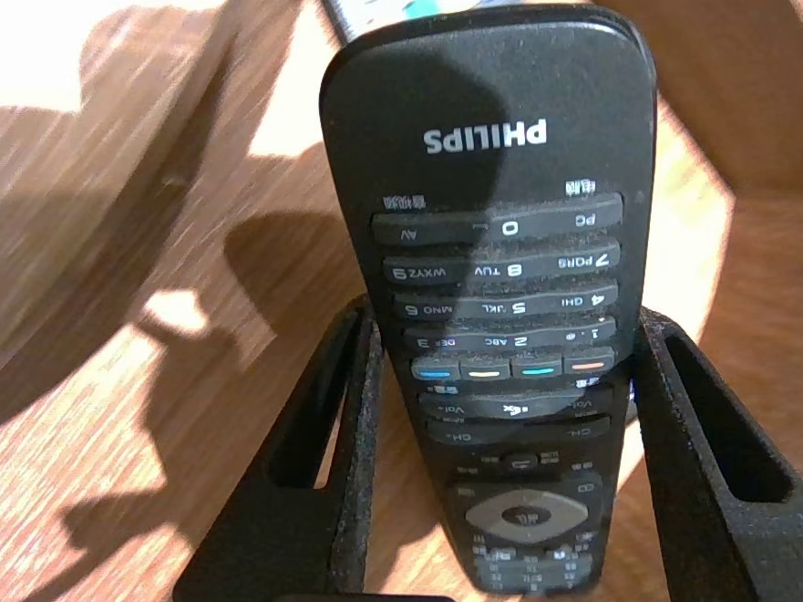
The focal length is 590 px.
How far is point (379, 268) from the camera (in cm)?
8.9
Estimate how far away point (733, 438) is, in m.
0.08
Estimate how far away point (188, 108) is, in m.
0.14
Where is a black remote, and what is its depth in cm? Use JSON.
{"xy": [496, 182], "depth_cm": 7.8}
